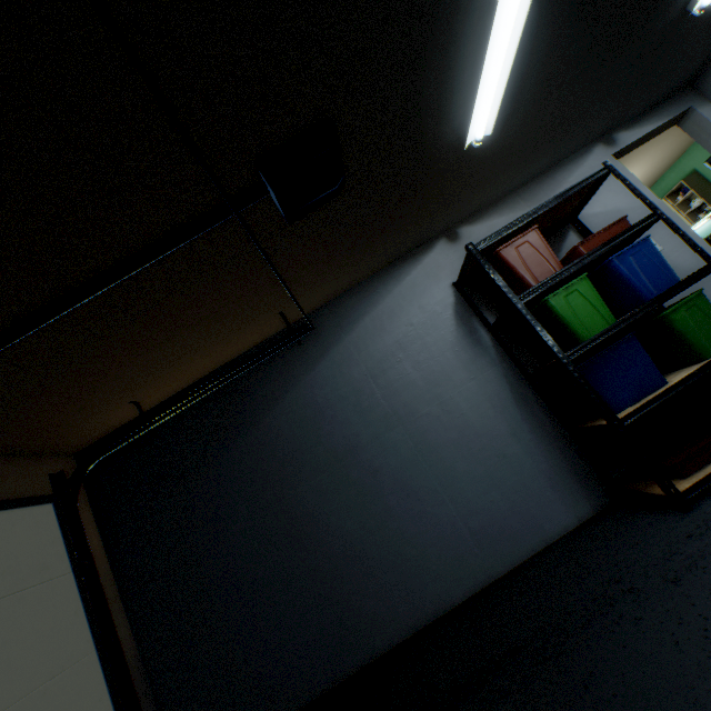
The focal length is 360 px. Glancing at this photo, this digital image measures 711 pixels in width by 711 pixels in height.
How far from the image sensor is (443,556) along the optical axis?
254 centimetres

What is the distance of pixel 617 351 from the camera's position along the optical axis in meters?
2.26

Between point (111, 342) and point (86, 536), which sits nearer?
point (111, 342)

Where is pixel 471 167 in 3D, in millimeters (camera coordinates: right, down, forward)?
(839, -1361, 2570)

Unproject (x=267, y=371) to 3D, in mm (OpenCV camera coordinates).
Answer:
(-758, 138, 3051)

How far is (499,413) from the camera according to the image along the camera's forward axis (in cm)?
276

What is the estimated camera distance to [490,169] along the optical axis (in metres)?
2.73

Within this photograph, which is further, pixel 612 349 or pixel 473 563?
pixel 473 563

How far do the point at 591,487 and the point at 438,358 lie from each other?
1.42m

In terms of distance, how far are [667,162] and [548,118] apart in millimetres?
5261

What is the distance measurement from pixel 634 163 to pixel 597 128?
9.29 feet

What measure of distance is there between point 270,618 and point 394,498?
123 cm

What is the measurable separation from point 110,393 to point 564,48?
3644 mm

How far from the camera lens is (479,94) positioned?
191 cm

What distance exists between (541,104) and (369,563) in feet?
11.2

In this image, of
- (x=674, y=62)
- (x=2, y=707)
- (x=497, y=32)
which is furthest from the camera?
(x=674, y=62)

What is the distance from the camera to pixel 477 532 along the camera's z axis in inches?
101

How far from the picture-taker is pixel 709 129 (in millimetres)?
3250

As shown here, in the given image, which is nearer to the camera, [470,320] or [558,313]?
[558,313]

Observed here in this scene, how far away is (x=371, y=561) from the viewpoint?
259 cm

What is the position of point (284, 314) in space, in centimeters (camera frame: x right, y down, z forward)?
(-58, -34, 294)

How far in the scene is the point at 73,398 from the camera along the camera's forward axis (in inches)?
93.4

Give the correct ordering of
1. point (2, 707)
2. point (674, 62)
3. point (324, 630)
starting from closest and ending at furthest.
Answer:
point (2, 707)
point (324, 630)
point (674, 62)
